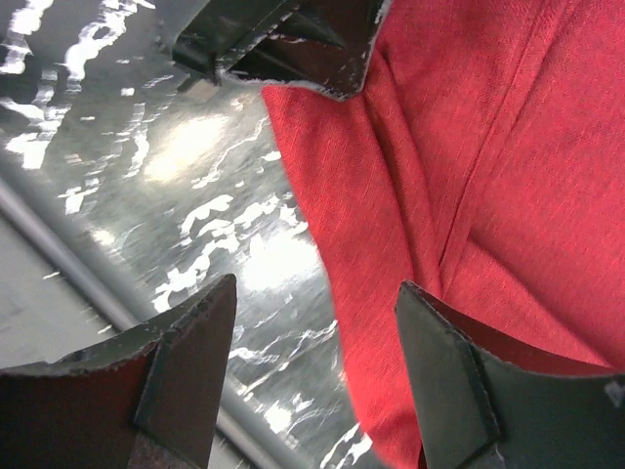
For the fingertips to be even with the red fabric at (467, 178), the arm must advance 6.4 centimetres.
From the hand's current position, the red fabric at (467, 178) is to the right.
